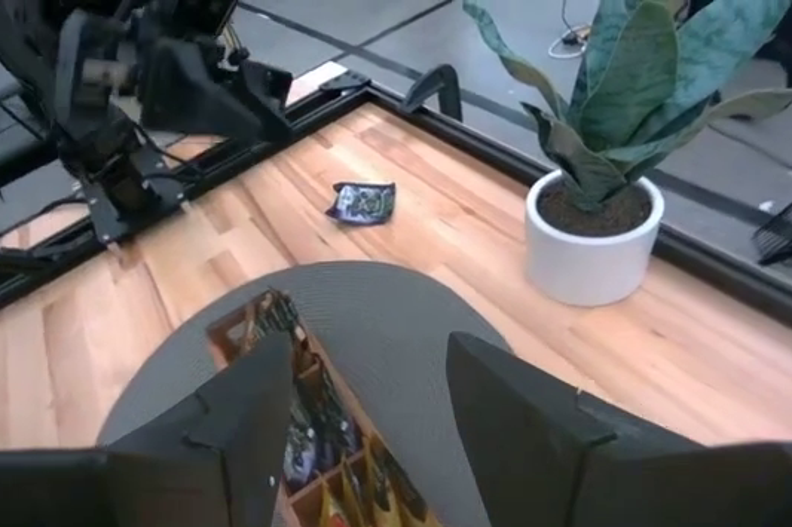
- the white pot located at [586, 269] forward separation from fingertips along the gripper's axis: 24.7 cm
- the white pot located at [586, 269] left-right offset from the jaws: right by 18.5 cm
